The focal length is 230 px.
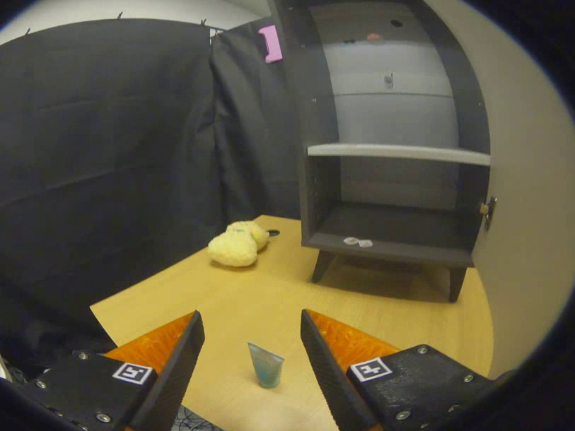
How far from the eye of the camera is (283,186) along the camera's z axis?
1.00 meters

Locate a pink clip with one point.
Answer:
(271, 44)

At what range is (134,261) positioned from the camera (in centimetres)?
80.6

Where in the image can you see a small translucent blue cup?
(266, 364)

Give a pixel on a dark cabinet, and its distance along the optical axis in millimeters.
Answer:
(389, 123), 523 millimeters

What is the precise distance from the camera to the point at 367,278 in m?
0.50

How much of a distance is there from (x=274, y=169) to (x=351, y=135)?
469mm

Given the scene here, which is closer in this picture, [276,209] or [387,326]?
[387,326]

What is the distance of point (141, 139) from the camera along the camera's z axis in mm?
773

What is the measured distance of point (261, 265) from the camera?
58.6cm

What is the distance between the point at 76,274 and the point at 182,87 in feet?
3.53

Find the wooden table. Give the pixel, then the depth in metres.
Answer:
(398, 314), 0.373 metres

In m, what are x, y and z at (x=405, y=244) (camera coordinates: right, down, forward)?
(0.217, 0.058, 0.381)

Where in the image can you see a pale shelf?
[398, 154]

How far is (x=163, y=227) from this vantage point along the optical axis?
913mm

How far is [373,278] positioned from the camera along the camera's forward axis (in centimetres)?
50.1

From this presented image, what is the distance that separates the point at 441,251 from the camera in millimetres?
339

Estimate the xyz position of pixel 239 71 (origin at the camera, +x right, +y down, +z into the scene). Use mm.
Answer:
(-210, -835, 932)

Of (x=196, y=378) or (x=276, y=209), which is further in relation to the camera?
(x=276, y=209)

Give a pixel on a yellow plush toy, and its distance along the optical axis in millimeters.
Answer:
[239,243], 545 millimeters

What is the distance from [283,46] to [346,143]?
35.6 centimetres

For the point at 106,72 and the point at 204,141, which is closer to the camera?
the point at 106,72

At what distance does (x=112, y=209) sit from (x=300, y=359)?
86.4 cm
